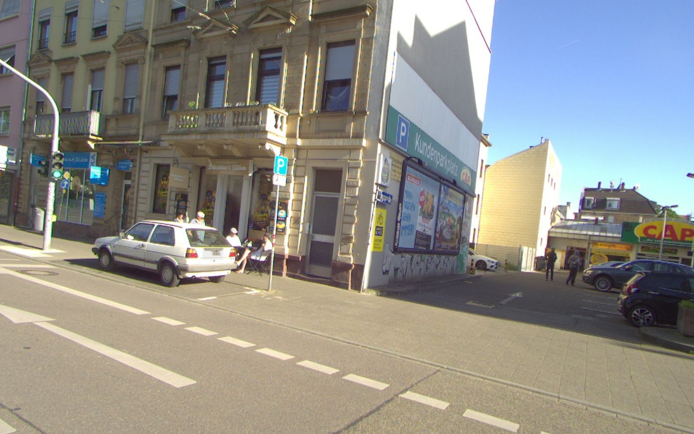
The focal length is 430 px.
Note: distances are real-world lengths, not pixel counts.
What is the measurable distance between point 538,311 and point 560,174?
153 ft

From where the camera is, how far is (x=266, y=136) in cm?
1269

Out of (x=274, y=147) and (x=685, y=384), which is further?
(x=274, y=147)

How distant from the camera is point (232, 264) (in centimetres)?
1062

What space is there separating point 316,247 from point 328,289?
5.95ft

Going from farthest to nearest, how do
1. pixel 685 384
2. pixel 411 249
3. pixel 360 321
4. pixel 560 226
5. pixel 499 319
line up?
pixel 560 226
pixel 411 249
pixel 499 319
pixel 360 321
pixel 685 384

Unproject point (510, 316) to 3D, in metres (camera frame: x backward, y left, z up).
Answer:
(-10.97, -4.13, -2.43)

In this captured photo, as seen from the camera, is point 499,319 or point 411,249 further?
point 411,249

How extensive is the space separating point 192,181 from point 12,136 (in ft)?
46.5

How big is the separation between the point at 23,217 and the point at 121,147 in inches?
349

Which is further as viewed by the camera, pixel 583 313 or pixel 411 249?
pixel 411 249

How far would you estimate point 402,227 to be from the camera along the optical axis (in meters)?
14.1

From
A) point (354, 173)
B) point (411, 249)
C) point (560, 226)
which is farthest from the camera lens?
point (560, 226)

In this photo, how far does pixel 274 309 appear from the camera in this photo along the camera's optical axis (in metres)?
8.70

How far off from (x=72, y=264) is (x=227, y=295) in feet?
17.2

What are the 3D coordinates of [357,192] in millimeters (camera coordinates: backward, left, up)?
(-12400, -285, 656)

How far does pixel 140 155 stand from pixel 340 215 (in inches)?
376

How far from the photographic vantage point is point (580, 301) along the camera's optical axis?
613 inches

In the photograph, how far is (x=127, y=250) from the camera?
10519 millimetres

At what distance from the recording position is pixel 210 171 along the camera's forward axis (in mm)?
14852

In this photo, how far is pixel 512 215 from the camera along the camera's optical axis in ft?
145

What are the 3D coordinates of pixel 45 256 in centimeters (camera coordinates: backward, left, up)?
(-1267, 901, -113)

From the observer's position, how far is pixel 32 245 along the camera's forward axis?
14.9 meters
